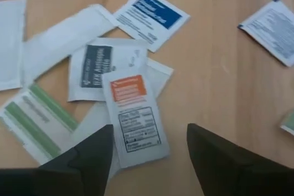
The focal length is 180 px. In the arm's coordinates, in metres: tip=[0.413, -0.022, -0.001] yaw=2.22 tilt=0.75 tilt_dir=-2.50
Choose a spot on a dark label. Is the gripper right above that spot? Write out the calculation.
Dark label: at (96, 69)
Going straight down, the gripper lands at: (151, 131)
Error right in the image ~ -0.038 m
Error up in the image ~ 0.045 m
Image right, in the arm's axes = (cos(yaw), sin(yaw)) = (cos(2.22), sin(2.22)) = (-0.605, 0.797)
Image up, in the arm's axes = (-sin(yaw), cos(yaw)) = (-0.797, -0.605)
Move = error right * image right + error up * image up = -0.038 * (-0.605, 0.797) + 0.045 * (-0.797, -0.605) = (-0.013, -0.058) m
Target = tip + move = (0.413, -0.022) + (-0.013, -0.058) = (0.400, -0.080) m
Distance to move = sqrt((-0.013)**2 + (-0.058)**2) = 0.059 m
Lined up (within 0.02 m)? 0.059 >= 0.02, so no
